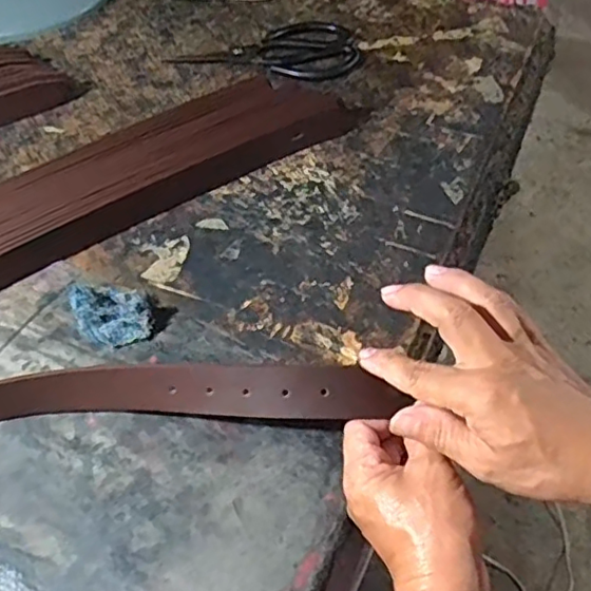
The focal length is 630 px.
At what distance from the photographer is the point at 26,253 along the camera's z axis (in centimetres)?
51.8

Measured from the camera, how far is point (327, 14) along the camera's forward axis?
0.78 meters

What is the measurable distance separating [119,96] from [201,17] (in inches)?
6.88

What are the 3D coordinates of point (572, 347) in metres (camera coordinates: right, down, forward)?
(0.628, 0.118, 1.435)

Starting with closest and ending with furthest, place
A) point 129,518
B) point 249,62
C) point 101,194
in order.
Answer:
point 129,518 < point 101,194 < point 249,62

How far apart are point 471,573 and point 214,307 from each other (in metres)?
0.27

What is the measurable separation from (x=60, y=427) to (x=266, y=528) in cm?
15.7

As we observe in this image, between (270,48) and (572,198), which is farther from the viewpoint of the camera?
(572,198)

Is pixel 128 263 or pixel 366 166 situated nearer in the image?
pixel 128 263

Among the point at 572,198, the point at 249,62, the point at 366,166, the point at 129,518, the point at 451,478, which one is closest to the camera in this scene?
the point at 451,478

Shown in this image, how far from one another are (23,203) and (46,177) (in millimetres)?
28

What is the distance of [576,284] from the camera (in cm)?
152.3

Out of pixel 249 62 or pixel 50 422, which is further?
pixel 249 62

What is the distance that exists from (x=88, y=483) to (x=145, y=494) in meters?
0.04

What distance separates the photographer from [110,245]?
1.770 feet

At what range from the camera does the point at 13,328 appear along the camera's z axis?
1.582 ft

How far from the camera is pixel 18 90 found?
2.101ft

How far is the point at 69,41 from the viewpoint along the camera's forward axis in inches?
28.85

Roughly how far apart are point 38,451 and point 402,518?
243 mm

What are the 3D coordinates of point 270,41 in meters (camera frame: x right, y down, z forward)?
(-0.028, -0.287, 0.715)

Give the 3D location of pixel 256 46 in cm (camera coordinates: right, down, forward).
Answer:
(-4.3, -28.0, 71.3)

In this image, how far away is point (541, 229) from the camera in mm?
1705

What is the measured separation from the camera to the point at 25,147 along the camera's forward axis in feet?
2.02
